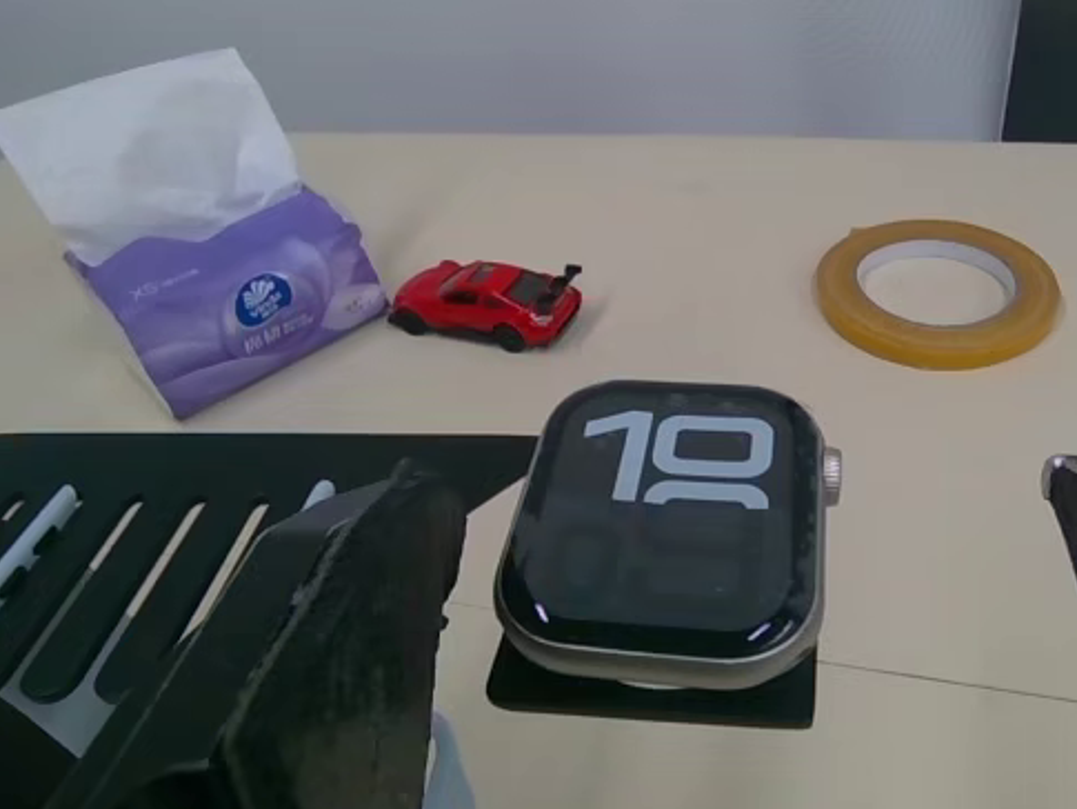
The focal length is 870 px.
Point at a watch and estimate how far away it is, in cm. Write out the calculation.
Pixel: (665, 552)
Edges: (518, 512), (822, 552)
Span in pixels = √((822 - 518)² + (552 - 512)²) = 307 px
Actual span ≈ 3.6 cm
Distance = focal length × actual span / span in pixels = 870 × 3.6 / 307 = 10.2 cm
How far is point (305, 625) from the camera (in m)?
0.063
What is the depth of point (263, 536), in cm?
7.3
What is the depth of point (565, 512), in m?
0.104
